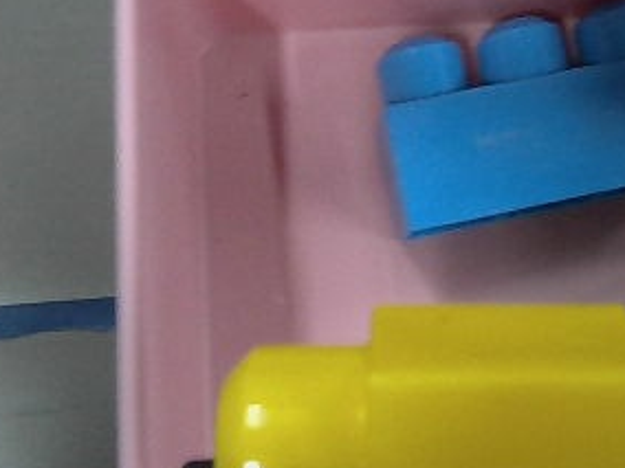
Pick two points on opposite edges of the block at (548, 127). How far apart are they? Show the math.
Physical size ≈ 5.8 cm
Opposite edges: (524, 15), (564, 202)
Apparent size = √((564 - 524)² + (202 - 15)²) = 191 px
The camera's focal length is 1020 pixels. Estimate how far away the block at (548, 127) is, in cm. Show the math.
Distance = focal length · physical size / apparent size = 1020 · 5.8 / 191 = 31.0 cm
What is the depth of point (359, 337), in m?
0.32
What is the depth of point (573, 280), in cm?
32.5
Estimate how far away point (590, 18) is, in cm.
31.7
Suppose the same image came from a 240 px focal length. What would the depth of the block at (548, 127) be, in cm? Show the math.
Distance = focal length · physical size / apparent size = 240 · 5.8 / 191 = 7.3 cm
